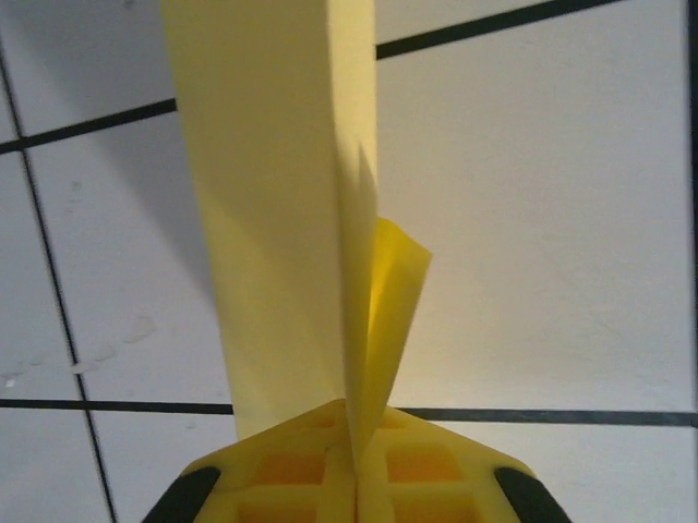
As seen in the photo, which lies farther from the camera: the folded yellow paper at pixel <284, 218> or the spot at pixel <532, 148>? the folded yellow paper at pixel <284, 218>
Find the distance between the folded yellow paper at pixel <284, 218> and the spot at pixel <446, 365>. In m, please. 0.06 m
Estimate how far from the lens the spot at pixel <329, 146> is. In m, please. 0.12 m
